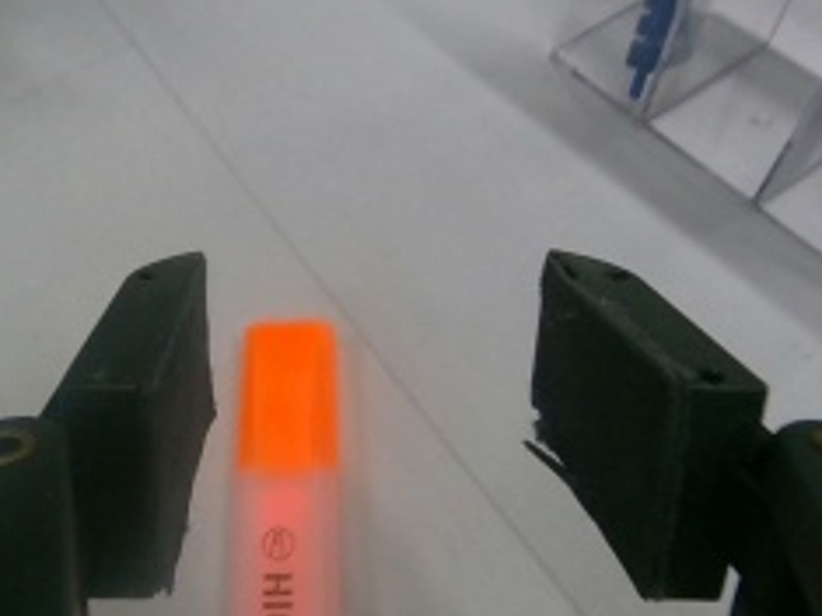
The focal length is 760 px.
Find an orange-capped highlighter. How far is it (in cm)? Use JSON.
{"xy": [285, 530], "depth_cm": 16.6}
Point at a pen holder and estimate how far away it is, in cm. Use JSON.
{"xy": [809, 15], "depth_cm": 16.9}
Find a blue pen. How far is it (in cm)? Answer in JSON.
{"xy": [659, 19], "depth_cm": 20.7}
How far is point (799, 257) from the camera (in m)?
0.205
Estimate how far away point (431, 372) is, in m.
0.199
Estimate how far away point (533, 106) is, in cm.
24.6
